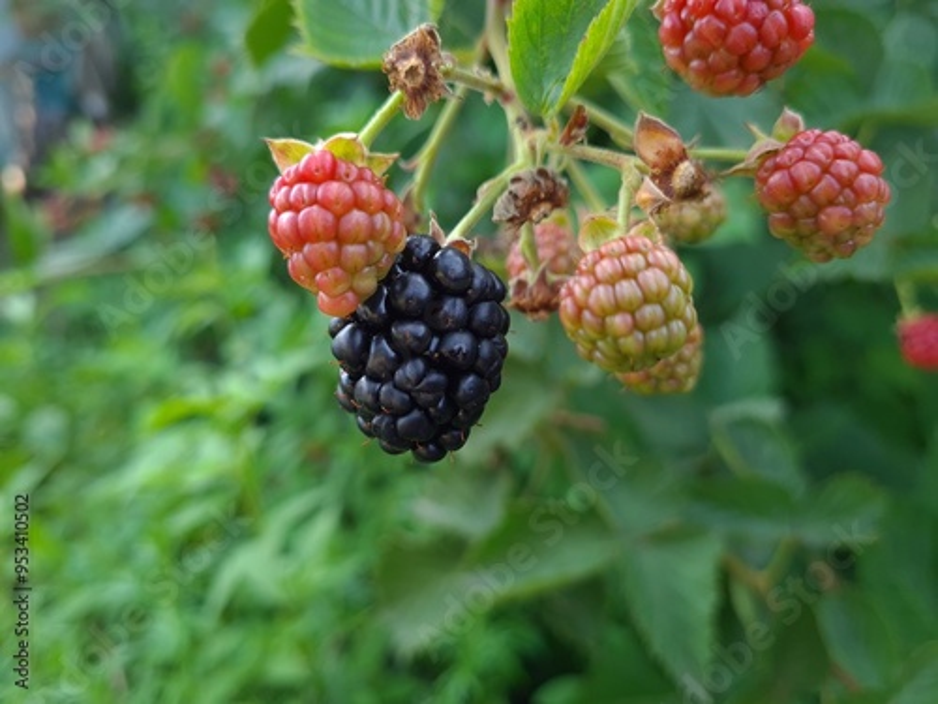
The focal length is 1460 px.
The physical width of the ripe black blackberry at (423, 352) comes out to two centimetres.
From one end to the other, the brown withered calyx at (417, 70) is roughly one centimetre.
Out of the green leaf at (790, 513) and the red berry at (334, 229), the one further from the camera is the green leaf.
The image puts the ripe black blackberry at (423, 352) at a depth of sixteen centimetres.
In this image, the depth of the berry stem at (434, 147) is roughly nineteen centimetres.
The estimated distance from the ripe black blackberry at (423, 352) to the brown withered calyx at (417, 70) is three centimetres.
